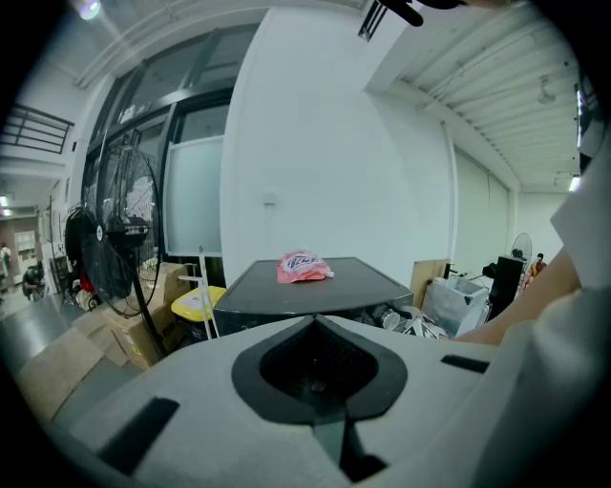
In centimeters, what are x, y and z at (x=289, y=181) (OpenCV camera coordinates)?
(-14.3, -44.8, 98.3)

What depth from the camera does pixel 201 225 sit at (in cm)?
124.2

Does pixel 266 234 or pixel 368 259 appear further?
pixel 368 259

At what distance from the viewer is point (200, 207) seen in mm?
1212

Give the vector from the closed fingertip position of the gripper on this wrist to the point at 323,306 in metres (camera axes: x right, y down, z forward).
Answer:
(0.027, 0.107, 0.241)

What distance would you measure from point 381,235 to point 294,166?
882 millimetres

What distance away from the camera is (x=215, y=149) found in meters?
1.138

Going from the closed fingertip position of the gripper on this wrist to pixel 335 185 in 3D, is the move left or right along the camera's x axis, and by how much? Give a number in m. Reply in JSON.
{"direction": "right", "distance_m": 0.185}

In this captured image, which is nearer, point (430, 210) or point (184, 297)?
point (184, 297)

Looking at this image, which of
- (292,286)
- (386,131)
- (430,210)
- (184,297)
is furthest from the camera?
(430,210)

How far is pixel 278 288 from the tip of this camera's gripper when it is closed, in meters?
0.377

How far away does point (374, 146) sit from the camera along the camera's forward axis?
1011 mm

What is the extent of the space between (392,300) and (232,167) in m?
1.206

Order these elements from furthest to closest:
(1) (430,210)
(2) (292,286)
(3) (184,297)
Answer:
(1) (430,210)
(3) (184,297)
(2) (292,286)

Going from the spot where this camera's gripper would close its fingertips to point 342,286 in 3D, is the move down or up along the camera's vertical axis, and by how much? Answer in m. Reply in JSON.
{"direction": "down", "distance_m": 0.088}

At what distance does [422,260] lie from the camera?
1236 millimetres

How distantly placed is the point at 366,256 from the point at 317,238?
17.32 inches

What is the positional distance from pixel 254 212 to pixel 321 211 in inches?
19.11

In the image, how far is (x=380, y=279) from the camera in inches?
19.55

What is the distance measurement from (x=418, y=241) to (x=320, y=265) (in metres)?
1.187

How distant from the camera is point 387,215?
111.5cm

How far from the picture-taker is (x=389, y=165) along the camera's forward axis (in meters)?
1.052

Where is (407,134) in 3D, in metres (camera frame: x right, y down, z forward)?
(0.933, -1.048, 1.029)

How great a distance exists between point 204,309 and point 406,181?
5.699ft

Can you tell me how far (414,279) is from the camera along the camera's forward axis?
1.253 meters

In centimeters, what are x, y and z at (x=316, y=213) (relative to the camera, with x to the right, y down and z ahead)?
(5.0, -21.9, 104.3)

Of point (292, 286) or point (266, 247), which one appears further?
point (266, 247)
